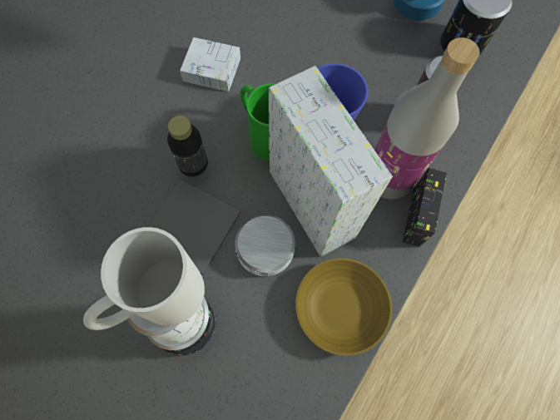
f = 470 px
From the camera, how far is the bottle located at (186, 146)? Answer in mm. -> 647
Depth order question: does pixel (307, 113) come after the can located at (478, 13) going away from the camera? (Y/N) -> N
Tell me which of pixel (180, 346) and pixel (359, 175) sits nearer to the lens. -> pixel (359, 175)
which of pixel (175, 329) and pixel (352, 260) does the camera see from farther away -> pixel (352, 260)
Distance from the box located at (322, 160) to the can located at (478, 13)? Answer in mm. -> 413
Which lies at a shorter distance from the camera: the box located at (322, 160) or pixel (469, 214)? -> box located at (322, 160)
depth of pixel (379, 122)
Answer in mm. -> 769
